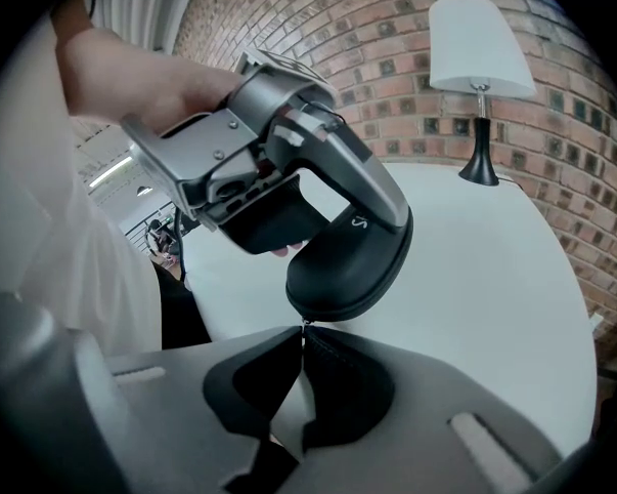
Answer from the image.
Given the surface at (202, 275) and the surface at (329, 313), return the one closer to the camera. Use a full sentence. Between the surface at (202, 275) and the surface at (329, 313), the one that comes first in depth is the surface at (329, 313).
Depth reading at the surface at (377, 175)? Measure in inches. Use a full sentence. The distance between the camera and the surface at (377, 175) comes out to 4.1 inches.
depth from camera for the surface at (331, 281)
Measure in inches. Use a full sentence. In this image, the depth of the surface at (331, 281) is roughly 3.9 inches.
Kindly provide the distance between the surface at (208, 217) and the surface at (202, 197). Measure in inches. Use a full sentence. The surface at (202, 197) lies at a distance from the surface at (208, 217) of about 1.0 inches.
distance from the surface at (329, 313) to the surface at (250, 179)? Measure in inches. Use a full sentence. As the crow flies, the surface at (329, 313) to the surface at (250, 179) is 4.2 inches.
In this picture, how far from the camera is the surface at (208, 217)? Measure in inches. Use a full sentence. The surface at (208, 217) is at a depth of 4.5 inches.
